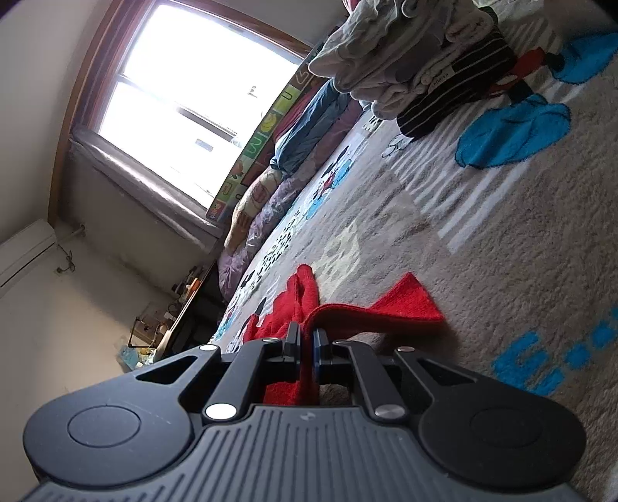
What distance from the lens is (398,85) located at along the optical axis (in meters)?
0.289

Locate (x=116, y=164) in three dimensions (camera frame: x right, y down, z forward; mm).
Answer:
(-1352, -691, 1632)

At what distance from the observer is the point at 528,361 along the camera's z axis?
8.1cm

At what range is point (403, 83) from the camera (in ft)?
0.940

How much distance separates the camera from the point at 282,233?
3.217 feet

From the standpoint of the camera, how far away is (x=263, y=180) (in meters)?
1.386

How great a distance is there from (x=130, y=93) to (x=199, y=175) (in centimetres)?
90.1

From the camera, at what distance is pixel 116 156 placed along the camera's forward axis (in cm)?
169.4

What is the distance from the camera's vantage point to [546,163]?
0.111m

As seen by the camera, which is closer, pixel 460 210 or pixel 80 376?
pixel 460 210

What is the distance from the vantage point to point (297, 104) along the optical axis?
1445 millimetres

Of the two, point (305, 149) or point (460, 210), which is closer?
point (460, 210)

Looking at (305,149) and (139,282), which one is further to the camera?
(139,282)

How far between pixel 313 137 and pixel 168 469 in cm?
126.5

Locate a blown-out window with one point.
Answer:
(192,108)

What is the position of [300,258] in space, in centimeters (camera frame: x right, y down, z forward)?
(-1.2, -0.7, 50.8)

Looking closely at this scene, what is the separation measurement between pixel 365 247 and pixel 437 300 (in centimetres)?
14.4

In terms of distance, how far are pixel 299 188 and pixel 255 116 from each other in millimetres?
798
